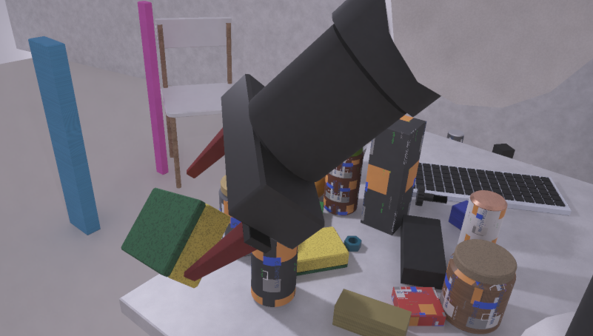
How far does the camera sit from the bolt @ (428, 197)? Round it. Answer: 0.91 meters
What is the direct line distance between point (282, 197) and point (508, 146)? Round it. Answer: 2.10 meters
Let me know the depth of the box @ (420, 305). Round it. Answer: 0.66 meters
